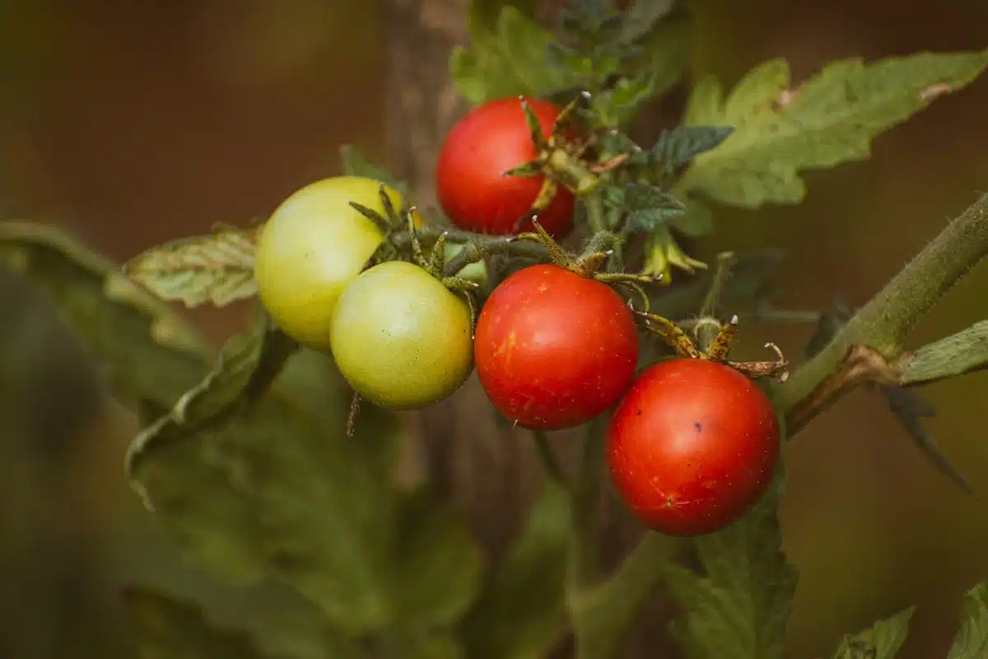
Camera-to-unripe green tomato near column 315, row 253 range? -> 25.2 centimeters
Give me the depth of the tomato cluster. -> 23.6 centimeters
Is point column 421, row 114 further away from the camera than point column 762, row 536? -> yep
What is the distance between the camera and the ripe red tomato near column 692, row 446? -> 23.9 centimeters
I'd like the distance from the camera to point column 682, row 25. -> 30.2 centimeters
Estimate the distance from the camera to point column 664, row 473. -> 24.0 centimeters
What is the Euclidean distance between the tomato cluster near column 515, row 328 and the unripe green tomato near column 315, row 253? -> 4.0 centimeters
